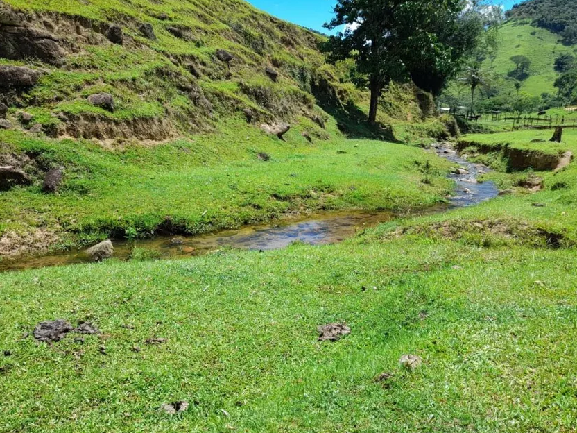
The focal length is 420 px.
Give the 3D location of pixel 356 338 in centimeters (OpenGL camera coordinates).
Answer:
(139, -248, -854)

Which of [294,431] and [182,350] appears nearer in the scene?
[294,431]

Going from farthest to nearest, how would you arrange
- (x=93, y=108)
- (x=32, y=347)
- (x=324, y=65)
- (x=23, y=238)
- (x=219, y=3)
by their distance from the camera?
(x=324, y=65) > (x=219, y=3) > (x=93, y=108) > (x=23, y=238) > (x=32, y=347)

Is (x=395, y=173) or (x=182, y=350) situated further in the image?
(x=395, y=173)

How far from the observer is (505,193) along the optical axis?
1037 inches

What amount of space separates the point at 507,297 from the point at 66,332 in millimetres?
9116

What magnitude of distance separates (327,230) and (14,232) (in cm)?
1320

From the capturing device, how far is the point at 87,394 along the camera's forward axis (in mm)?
6818

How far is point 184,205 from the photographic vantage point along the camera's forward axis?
20341mm

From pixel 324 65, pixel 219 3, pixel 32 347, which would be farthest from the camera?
pixel 324 65

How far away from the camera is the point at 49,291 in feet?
34.5

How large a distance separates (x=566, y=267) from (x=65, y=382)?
11087 mm

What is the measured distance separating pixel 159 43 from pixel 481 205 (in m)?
27.6

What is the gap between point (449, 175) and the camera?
112ft

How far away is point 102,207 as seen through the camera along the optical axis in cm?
1882

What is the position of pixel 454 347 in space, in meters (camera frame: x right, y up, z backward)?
(2.83, -2.23, -7.13)

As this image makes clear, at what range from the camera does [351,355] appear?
7.78 metres

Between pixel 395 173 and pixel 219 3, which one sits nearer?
pixel 395 173

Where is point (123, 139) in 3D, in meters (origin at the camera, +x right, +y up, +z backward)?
(-9.70, 4.49, -24.65)

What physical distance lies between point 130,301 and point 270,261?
4.52 meters

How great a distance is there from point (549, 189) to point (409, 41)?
29608mm

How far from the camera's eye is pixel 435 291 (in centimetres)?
955

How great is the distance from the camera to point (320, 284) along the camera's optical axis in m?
11.3
